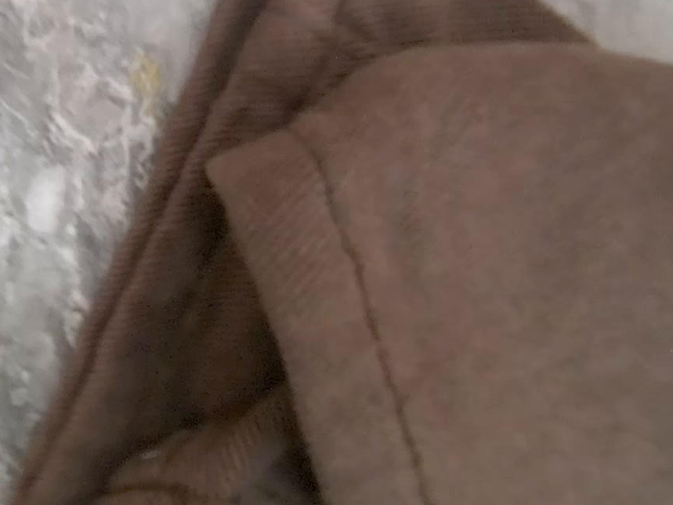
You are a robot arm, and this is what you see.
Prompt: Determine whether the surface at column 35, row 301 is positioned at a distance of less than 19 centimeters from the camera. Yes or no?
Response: Yes

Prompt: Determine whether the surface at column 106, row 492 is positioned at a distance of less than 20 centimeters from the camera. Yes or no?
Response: Yes

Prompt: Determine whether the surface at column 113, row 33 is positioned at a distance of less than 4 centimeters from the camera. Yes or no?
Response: No

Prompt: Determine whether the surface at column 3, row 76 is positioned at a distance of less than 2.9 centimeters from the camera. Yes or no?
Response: No

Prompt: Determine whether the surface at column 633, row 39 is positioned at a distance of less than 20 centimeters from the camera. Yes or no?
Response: Yes

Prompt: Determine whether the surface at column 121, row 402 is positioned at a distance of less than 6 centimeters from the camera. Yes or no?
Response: No

